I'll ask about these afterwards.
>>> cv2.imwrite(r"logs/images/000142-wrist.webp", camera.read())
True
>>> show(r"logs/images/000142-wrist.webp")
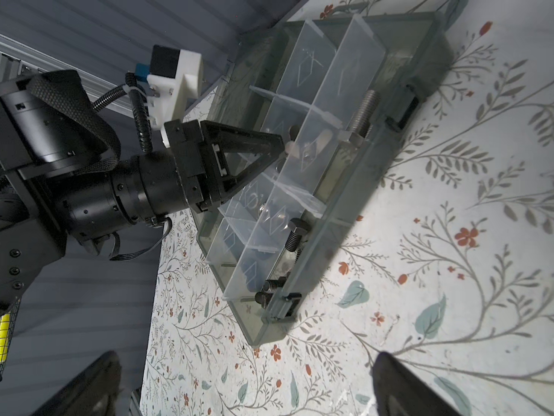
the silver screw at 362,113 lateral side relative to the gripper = right
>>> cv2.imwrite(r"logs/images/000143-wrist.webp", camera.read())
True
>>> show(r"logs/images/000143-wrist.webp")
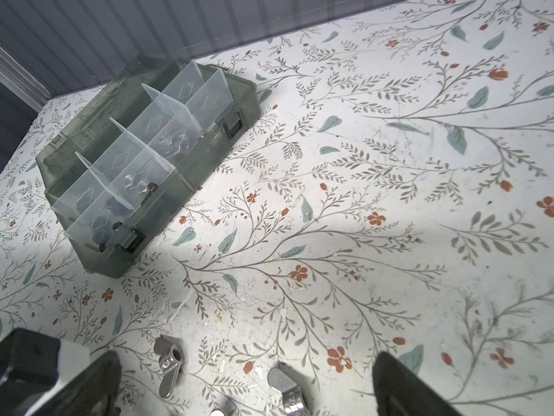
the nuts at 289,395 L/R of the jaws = right
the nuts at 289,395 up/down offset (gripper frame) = 0.118 m down
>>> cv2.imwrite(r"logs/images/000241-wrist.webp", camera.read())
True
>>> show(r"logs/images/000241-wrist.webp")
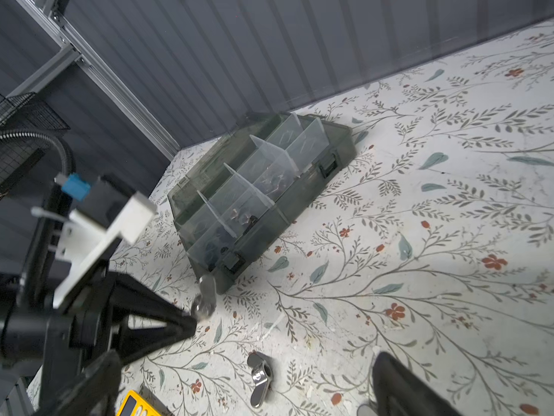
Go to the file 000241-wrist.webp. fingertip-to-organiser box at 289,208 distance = 0.286 m
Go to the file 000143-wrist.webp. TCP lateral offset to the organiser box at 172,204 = 0.091 m left
